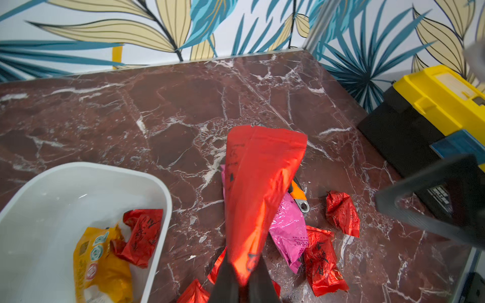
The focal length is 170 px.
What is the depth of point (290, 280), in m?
0.270
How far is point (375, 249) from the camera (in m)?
0.333
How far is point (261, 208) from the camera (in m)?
0.078
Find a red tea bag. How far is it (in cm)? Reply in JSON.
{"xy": [144, 220], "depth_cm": 23.5}
